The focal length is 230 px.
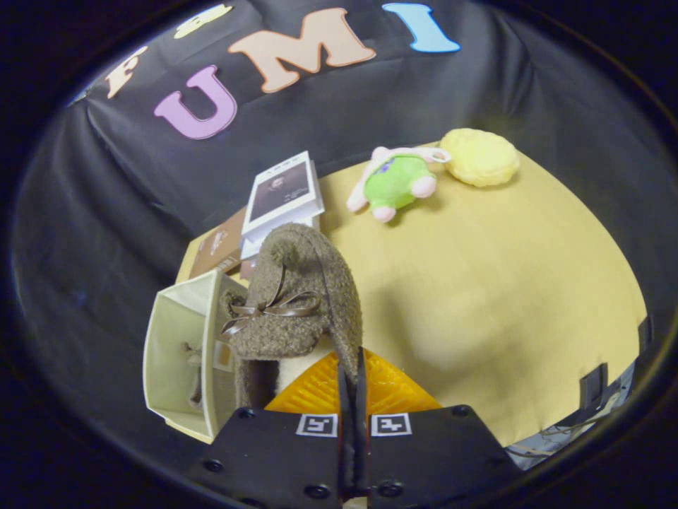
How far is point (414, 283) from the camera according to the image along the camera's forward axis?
0.36m

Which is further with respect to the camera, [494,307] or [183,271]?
[183,271]

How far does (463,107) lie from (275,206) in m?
0.69

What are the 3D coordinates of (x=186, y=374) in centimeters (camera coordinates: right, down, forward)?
(-29.2, 24.9, 30.5)

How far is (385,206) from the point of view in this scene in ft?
1.34

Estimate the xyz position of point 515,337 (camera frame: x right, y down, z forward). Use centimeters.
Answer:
(24.9, 13.3, 23.7)

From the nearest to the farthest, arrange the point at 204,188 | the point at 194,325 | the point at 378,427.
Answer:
1. the point at 378,427
2. the point at 194,325
3. the point at 204,188

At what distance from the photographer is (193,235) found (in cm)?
98.0

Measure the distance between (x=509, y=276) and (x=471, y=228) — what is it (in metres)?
0.13

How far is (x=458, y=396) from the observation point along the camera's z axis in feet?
0.74

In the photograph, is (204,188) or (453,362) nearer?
(453,362)

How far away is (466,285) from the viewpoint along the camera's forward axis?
0.32m

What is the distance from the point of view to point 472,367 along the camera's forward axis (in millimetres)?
243

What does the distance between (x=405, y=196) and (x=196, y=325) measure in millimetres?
503

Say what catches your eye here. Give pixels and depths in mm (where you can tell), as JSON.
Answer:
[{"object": "yellow round cushion", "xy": [480, 156], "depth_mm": 357}, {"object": "thin ribbon bow", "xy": [271, 309]}, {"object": "tan tabletop", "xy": [505, 283], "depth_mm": 291}, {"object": "cream storage box", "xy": [181, 353], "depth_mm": 322}, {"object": "green plush toy", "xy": [398, 183], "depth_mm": 388}, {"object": "brown fuzzy shoe", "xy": [296, 297]}]

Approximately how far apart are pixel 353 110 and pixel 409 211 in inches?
18.72

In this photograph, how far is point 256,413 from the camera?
6.6cm

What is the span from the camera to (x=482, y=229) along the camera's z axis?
0.36m
